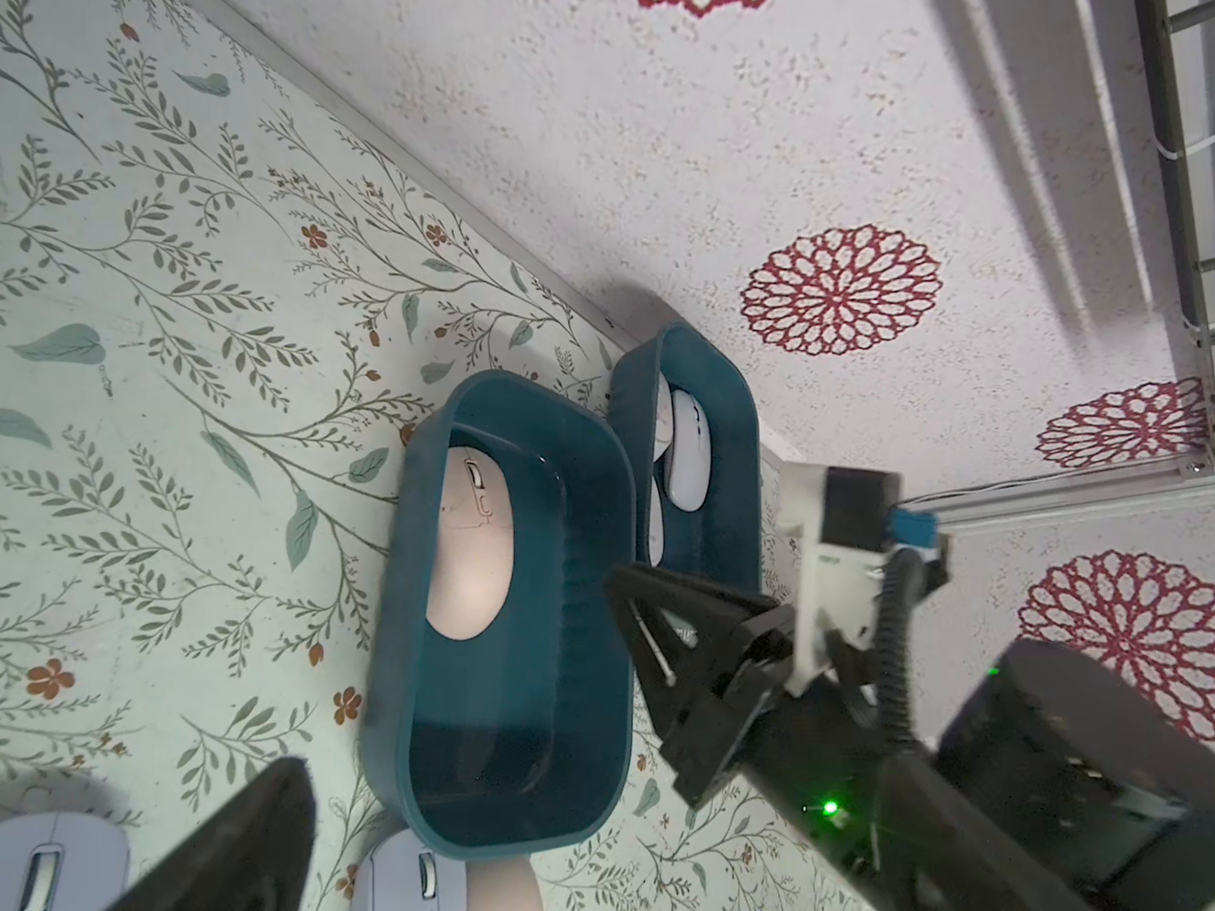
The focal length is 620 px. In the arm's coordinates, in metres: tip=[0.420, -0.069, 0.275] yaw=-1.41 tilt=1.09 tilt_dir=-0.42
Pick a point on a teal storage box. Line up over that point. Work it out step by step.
Teal storage box: pixel (496, 735)
Spot straight below the gripper: (155, 723)
Gap right in the picture ≈ 0.188 m
Gap up in the picture ≈ -0.012 m
Picture right, in the arm's axes = (cos(yaw), sin(yaw)) = (cos(-1.41), sin(-1.41)) = (0.160, -0.987)
Picture up, in the arm's axes = (-sin(yaw), cos(yaw)) = (0.987, 0.160)
Move = gap right × picture right + gap up × picture up = 0.188 × (0.160, -0.987) + (-0.012) × (0.987, 0.160) = (0.018, -0.187) m
New position = tip + move = (0.420, -0.069) + (0.018, -0.187) = (0.438, -0.256) m
Length of the move = √(0.018² + (-0.187)²) = 0.188 m
Already lined up (within 0.02 m)? 0.188 ≥ 0.02, so no
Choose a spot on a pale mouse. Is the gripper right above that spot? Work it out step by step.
Pale mouse: pixel (472, 570)
Spot straight below the gripper: (155, 723)
Gap right in the picture ≈ 0.131 m
Gap up in the picture ≈ 0.074 m
Picture right, in the arm's axes = (cos(yaw), sin(yaw)) = (cos(-1.41), sin(-1.41)) = (0.160, -0.987)
Picture up, in the arm's axes = (-sin(yaw), cos(yaw)) = (0.987, 0.160)
Move = gap right × picture right + gap up × picture up = 0.131 × (0.160, -0.987) + 0.074 × (0.987, 0.160) = (0.094, -0.117) m
New position = tip + move = (0.420, -0.069) + (0.094, -0.117) = (0.514, -0.186) m
Length of the move = √(0.094² + (-0.117)²) = 0.150 m
Lined up (within 0.02 m)? 0.150 ≥ 0.02, so no
